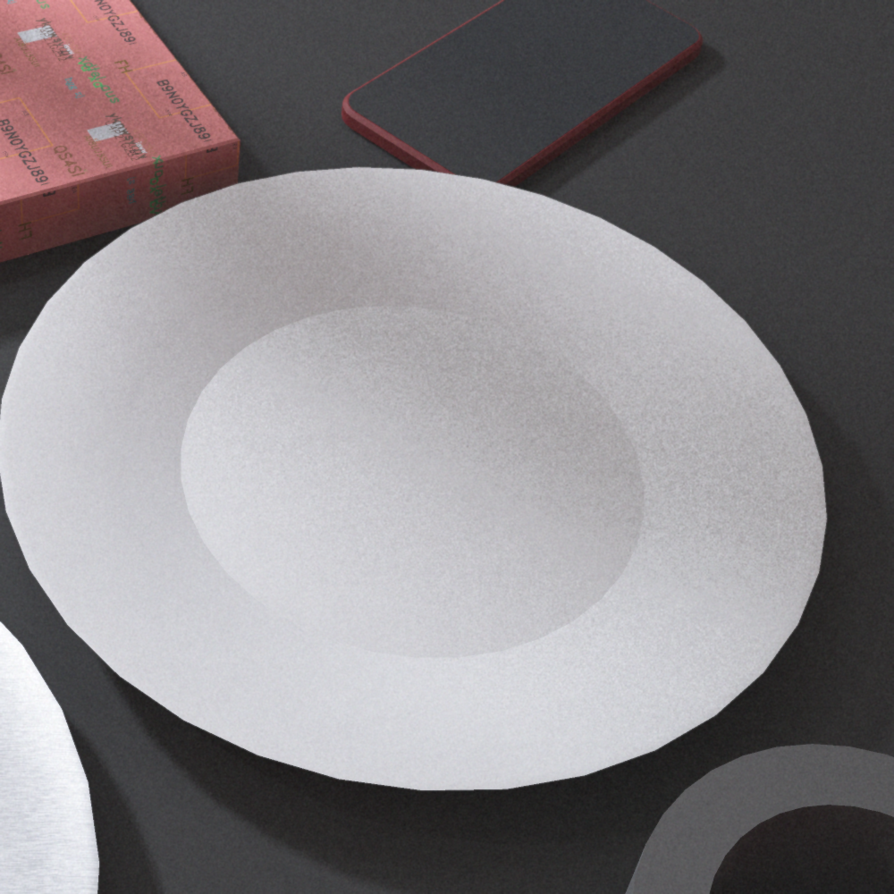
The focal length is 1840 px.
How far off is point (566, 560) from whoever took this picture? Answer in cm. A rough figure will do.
The depth is 55 cm.
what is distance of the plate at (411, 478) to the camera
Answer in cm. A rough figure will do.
Somewhere near 57 cm.
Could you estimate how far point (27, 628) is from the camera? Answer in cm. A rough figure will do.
Somewhere near 52 cm.
